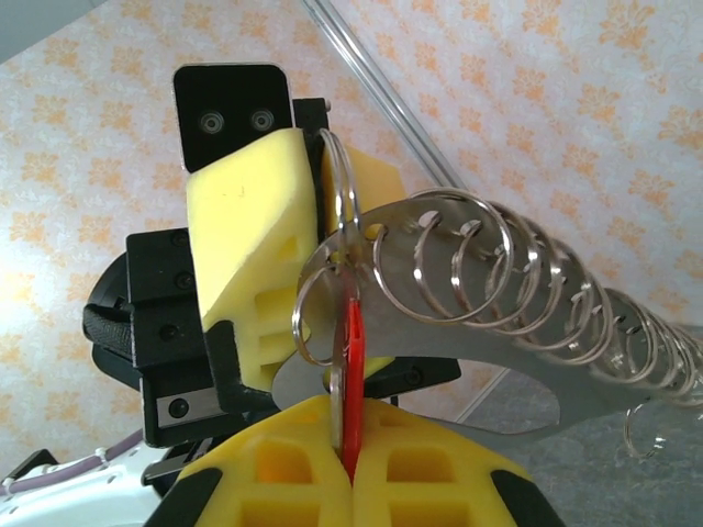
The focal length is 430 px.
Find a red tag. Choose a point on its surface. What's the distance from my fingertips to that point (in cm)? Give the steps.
Where the fingertips would meet: at (357, 421), depth ≈ 9.3 cm
Red tag: at (355, 324), depth ≈ 7.6 cm
Ahead = object depth − fingertip depth = 7.6 − 9.3 = -1.7 cm
Right of the fingertips ≈ 0.0 cm
Down from the fingertips ≈ -2.4 cm
Total distance = √(ahead² + right² + down²) = √((-1.7)² + 0.0² + (-2.4)²) = 2.9 cm
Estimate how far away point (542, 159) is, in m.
0.63
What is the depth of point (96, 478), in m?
0.27
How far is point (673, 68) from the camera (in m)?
0.41
